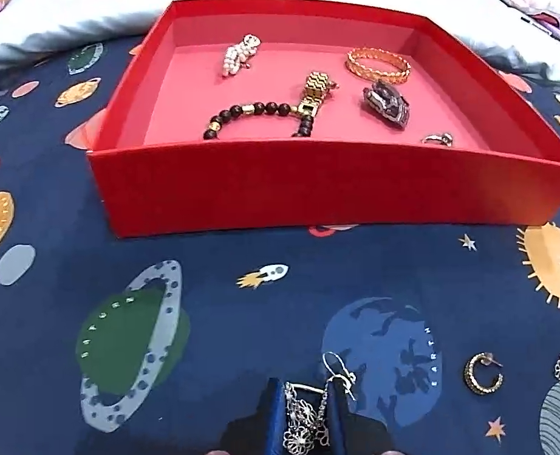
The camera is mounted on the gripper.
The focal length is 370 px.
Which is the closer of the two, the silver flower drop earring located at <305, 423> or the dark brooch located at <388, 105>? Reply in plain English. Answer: From the camera's viewpoint, the closer of the silver flower drop earring located at <305, 423> and the dark brooch located at <388, 105> is the silver flower drop earring.
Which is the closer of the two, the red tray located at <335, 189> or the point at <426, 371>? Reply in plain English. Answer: From the camera's viewpoint, the closer of the red tray located at <335, 189> and the point at <426, 371> is the point at <426, 371>.
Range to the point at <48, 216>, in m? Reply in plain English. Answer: In this image, the depth of the point at <48, 216> is roughly 0.171 metres.
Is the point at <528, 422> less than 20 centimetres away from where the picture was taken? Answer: yep
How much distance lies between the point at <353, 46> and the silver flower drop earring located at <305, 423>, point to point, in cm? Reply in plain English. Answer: The 3D distance between the point at <353, 46> and the silver flower drop earring located at <305, 423> comes to 33.3 centimetres.
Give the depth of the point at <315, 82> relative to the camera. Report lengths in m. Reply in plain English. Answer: Seen from the camera, the point at <315, 82> lies at a depth of 0.239 metres.
